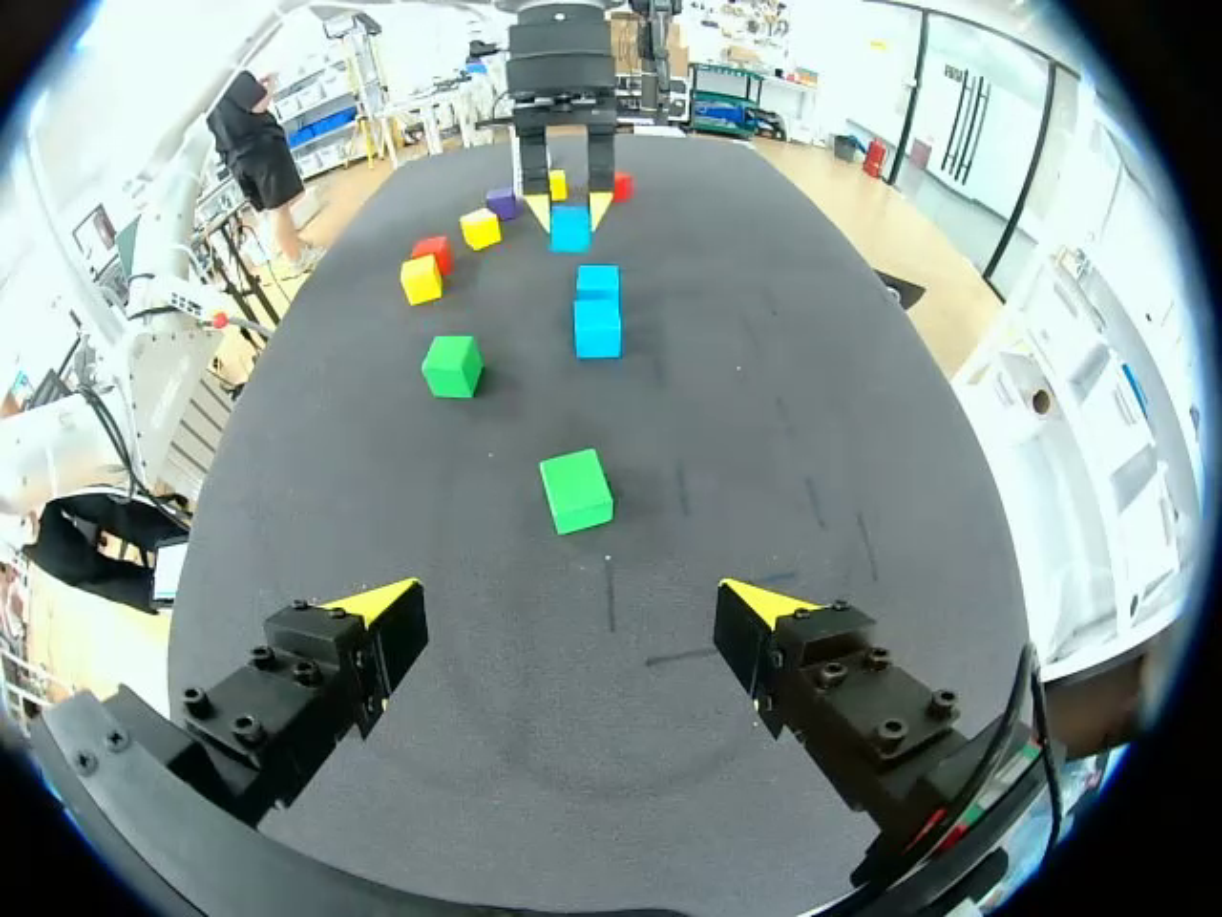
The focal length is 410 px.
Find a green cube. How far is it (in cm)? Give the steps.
Position in the image: (573, 491)
Endpoints: (566, 454), (588, 528)
Span in pixels = √((588 - 566)² + (528 - 454)²) = 77 px
True span ≈ 3.9 cm
Distance from the camera = focal length · true span / span in pixels = 410 · 3.9 / 77 = 20.8 cm
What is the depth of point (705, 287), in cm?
32.2
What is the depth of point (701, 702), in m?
0.163
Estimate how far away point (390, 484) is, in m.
0.232
